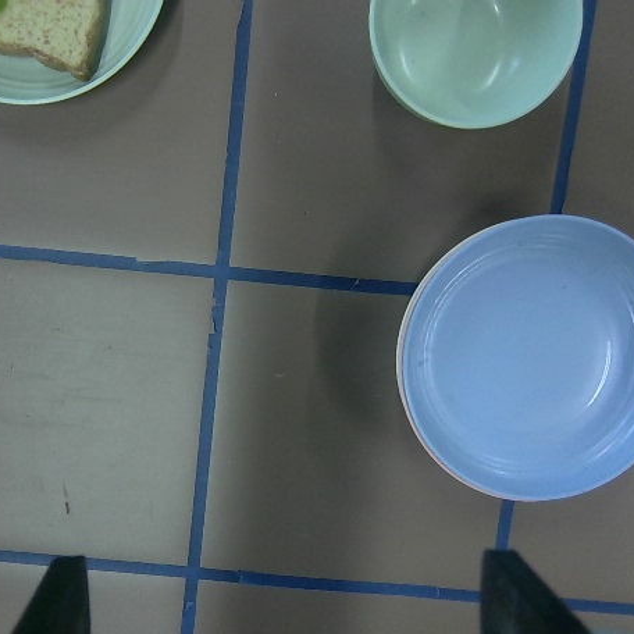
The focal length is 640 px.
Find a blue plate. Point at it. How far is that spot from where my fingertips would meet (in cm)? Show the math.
Where the fingertips would meet: pixel (280, 567), depth ≈ 16.0 cm
Blue plate: pixel (534, 351), depth ≈ 48.9 cm
Forward = object depth - fingertip depth = 48.9 - 16.0 = 32.9 cm
Right of the fingertips ≈ 21.8 cm
Down from the fingertips ≈ -4.6 cm
Straight-line distance = √(forward² + right² + down²) = √(32.9² + 21.8² + (-4.6)²) = 39.7 cm
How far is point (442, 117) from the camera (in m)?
0.435
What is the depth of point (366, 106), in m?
0.472
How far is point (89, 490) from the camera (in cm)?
50.8
